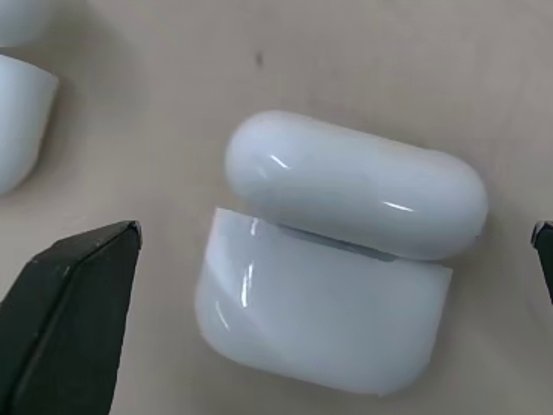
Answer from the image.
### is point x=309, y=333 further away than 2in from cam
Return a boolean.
True

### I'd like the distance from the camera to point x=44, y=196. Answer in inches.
5.3

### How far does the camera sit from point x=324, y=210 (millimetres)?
109

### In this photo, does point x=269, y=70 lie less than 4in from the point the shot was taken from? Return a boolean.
False

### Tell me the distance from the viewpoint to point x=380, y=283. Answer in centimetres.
11.8

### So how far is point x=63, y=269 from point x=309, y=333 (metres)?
0.056

